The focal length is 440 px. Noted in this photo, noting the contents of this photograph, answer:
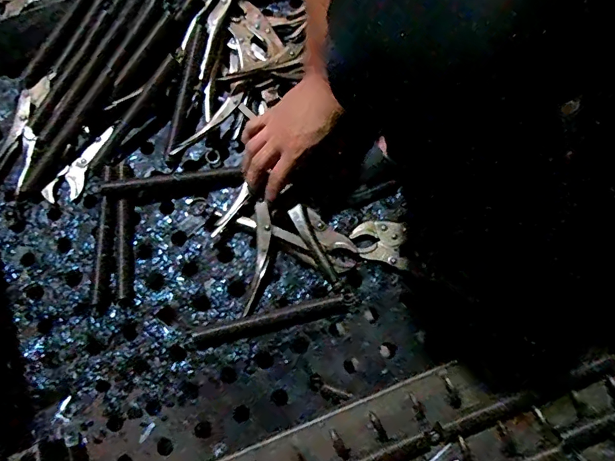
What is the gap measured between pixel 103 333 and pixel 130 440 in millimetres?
139

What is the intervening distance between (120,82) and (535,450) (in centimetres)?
67.4

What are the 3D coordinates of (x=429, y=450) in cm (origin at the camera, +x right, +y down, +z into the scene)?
(12.7, 23.0, 47.3)

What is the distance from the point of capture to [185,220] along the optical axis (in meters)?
0.622

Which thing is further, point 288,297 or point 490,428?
point 288,297

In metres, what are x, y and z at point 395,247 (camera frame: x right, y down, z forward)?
(0.117, 0.023, 0.606)

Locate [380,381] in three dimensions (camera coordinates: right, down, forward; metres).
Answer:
(0.090, 0.188, 0.560)

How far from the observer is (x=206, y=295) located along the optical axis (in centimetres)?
59.3

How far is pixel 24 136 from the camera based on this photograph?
614mm

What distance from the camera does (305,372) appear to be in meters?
0.568

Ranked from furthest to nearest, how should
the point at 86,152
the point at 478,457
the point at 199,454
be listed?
1. the point at 86,152
2. the point at 199,454
3. the point at 478,457

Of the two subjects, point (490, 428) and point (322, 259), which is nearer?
point (490, 428)

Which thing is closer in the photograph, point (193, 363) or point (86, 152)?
point (193, 363)

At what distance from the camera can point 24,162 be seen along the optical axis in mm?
614

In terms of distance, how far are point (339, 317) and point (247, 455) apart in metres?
0.202

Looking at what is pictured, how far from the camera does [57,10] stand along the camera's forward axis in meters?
0.657

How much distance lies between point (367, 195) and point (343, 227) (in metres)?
0.057

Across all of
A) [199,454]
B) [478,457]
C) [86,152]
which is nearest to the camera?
[478,457]

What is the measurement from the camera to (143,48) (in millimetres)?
604

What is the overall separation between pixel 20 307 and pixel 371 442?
476 millimetres

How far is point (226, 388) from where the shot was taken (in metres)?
0.562

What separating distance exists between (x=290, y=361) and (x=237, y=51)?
452 mm

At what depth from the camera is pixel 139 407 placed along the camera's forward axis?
55.2cm
